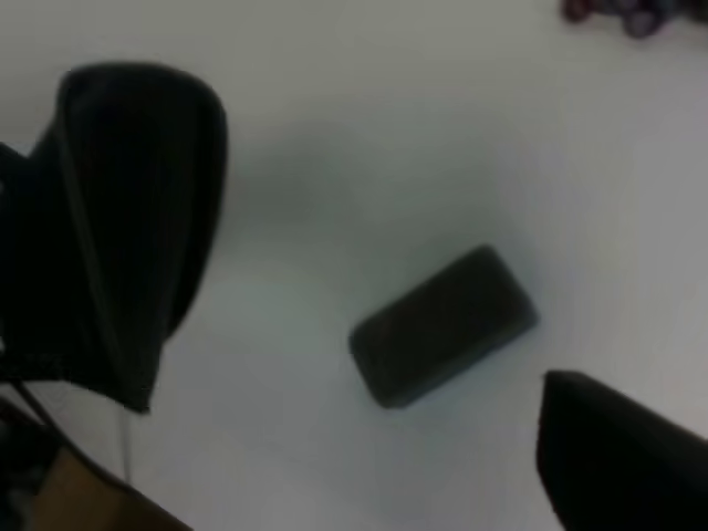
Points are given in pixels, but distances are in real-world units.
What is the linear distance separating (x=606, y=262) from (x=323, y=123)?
0.756 feet

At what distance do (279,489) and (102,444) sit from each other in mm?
164

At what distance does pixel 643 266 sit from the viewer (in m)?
0.388

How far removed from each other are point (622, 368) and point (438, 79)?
23.2cm

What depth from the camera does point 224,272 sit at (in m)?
0.513

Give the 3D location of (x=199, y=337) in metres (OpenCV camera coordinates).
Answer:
(-0.120, 0.044, 0.508)

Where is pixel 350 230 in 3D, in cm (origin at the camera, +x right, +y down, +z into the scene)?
(-0.8, -3.4, 47.5)

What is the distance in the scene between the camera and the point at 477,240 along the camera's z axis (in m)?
0.432

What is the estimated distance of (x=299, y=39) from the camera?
541 millimetres

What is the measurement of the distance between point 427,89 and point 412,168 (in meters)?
0.060

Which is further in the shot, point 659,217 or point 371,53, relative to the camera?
point 371,53

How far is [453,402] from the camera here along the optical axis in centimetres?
41.2

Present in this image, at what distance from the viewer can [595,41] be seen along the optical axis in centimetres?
43.8

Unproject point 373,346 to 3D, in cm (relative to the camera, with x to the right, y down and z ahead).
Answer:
(0.8, 4.4, 44.0)

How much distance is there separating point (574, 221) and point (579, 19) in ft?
0.452

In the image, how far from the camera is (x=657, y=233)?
390 millimetres

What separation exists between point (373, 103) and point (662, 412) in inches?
11.09

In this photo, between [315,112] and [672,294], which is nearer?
[672,294]

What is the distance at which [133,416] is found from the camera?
0.517m

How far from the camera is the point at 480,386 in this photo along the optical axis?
0.407 m

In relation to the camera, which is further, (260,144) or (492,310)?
(260,144)
